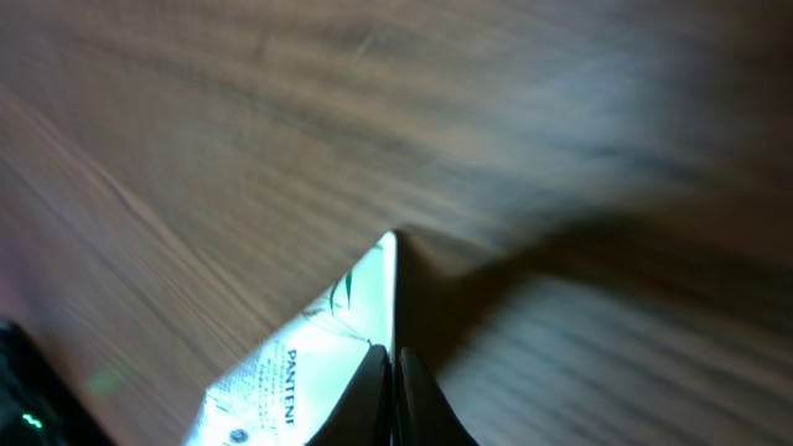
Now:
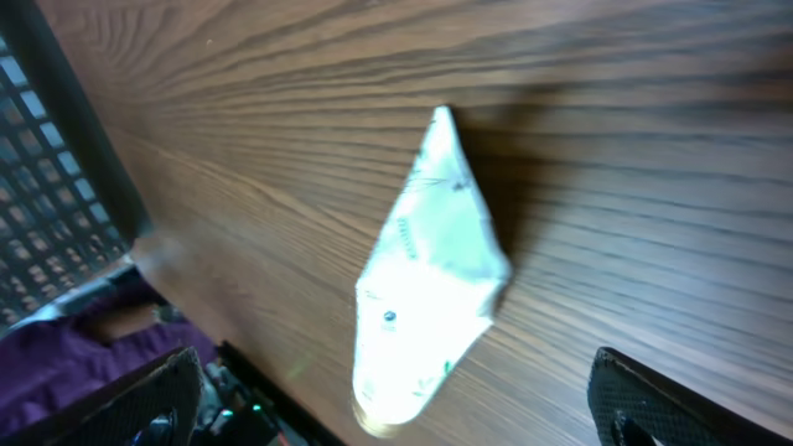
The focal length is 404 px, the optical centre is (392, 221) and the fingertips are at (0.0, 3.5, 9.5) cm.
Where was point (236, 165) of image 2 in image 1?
[86, 144]
